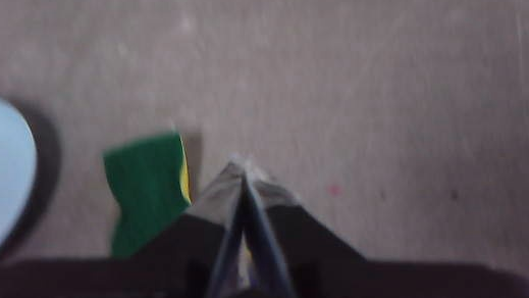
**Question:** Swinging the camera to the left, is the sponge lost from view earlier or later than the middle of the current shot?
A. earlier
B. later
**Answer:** B

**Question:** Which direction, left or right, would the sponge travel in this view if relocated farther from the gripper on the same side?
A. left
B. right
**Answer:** A

